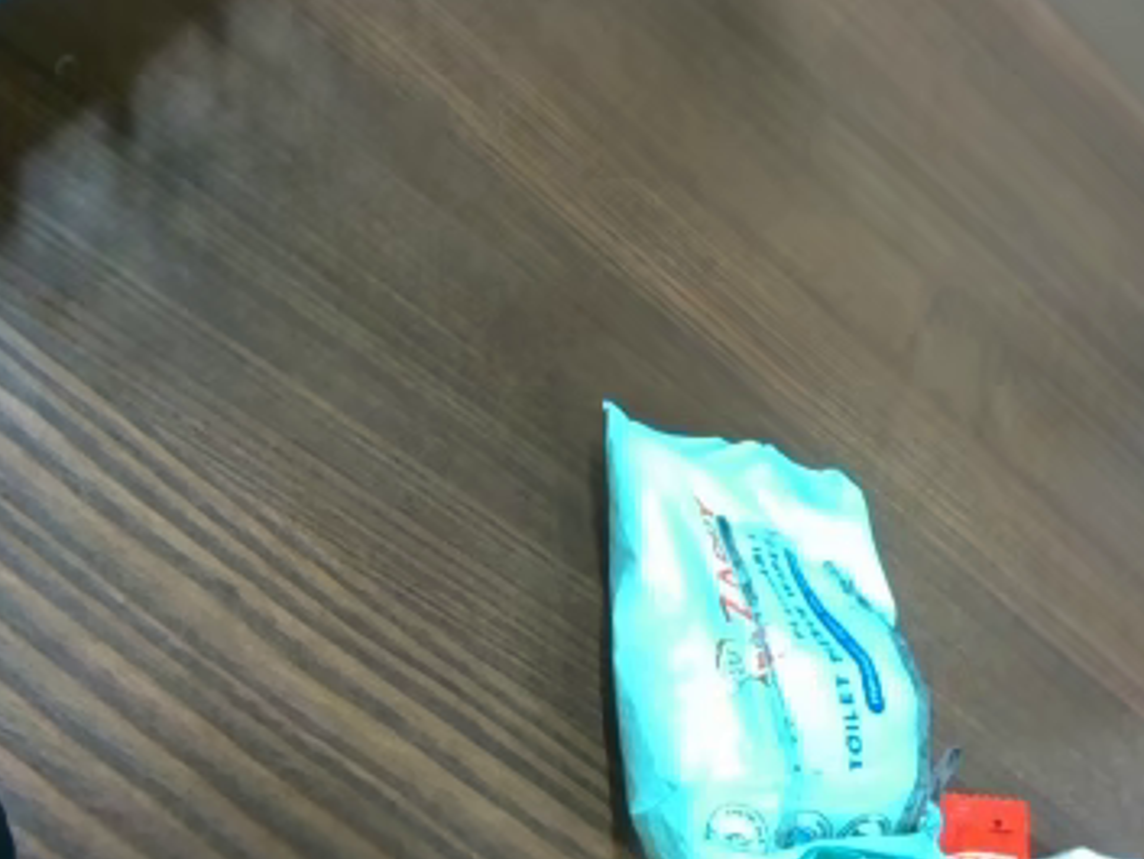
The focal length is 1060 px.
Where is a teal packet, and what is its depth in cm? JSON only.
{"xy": [772, 692], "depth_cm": 20.9}
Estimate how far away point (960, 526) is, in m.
0.327
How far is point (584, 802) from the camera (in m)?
0.220
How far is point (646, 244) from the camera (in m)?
0.302
